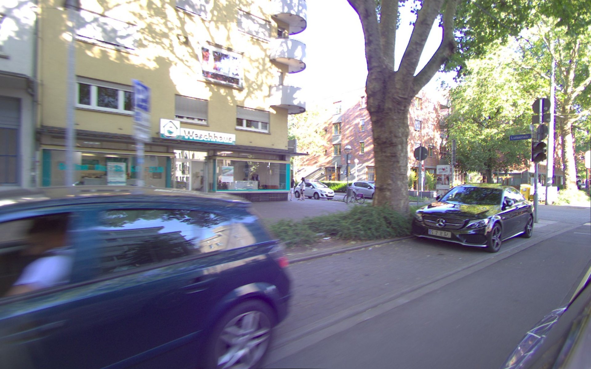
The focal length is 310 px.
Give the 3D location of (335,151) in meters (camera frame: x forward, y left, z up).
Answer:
(45.87, -6.56, 4.26)

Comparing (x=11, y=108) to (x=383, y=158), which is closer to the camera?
(x=383, y=158)

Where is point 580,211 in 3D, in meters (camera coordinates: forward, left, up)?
(15.70, -14.84, -1.50)

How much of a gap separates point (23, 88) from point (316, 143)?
39.0 m

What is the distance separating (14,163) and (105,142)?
4110mm

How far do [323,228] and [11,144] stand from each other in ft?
40.5

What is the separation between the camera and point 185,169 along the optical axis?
19369 millimetres

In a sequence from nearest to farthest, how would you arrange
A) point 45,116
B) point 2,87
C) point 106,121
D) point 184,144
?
point 2,87, point 45,116, point 106,121, point 184,144

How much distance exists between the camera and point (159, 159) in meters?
18.6

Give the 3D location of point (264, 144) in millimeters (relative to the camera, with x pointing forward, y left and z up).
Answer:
(18734, 1678, 2167)

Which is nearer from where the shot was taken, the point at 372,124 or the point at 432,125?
the point at 372,124

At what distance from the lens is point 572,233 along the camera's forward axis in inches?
360

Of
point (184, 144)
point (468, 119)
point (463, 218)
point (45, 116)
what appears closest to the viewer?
point (463, 218)

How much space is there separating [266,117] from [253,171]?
497cm

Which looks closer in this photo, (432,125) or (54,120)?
(54,120)

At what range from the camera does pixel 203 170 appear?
17.6 m

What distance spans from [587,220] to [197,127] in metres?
17.6

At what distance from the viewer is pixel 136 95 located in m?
4.64

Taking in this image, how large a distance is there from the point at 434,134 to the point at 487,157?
725cm

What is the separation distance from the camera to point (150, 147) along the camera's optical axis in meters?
17.2

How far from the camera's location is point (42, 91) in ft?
39.6

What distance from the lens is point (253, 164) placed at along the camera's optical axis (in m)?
22.6

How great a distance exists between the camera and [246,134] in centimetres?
1791
